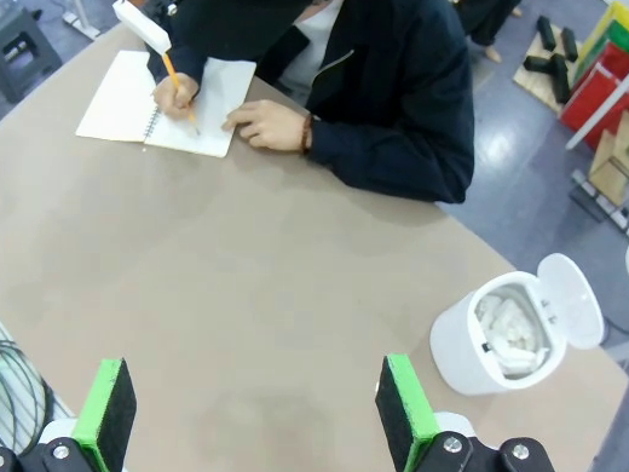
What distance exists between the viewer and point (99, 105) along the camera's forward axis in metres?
0.70

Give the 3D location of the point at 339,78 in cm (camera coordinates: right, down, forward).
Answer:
(4.2, -25.6, 68.3)

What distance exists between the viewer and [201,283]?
23.66 inches

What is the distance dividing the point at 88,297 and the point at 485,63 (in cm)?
215.4

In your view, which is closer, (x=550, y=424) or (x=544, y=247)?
(x=550, y=424)

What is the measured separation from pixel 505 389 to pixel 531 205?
1.53 meters

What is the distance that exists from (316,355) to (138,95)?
1.769 feet

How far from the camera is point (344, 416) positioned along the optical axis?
54.7cm

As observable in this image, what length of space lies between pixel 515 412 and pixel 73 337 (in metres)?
0.65

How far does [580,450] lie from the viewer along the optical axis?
54.3 cm

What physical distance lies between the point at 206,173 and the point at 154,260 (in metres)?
0.16

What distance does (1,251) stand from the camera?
0.59 metres

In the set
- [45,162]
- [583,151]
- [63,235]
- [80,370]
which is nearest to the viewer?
[80,370]

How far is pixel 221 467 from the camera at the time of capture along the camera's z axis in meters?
0.51

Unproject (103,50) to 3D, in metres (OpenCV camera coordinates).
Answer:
(-0.418, -0.381, 0.762)

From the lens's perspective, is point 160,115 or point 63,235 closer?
point 63,235

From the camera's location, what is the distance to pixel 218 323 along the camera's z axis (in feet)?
1.91

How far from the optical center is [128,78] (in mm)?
733

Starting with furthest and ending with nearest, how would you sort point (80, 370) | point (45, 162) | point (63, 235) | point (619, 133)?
point (619, 133) → point (45, 162) → point (63, 235) → point (80, 370)

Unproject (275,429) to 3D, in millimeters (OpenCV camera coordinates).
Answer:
(-50, 250, 534)

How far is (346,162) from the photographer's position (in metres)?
0.65

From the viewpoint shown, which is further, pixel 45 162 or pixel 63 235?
pixel 45 162

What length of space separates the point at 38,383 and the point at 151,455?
0.31m
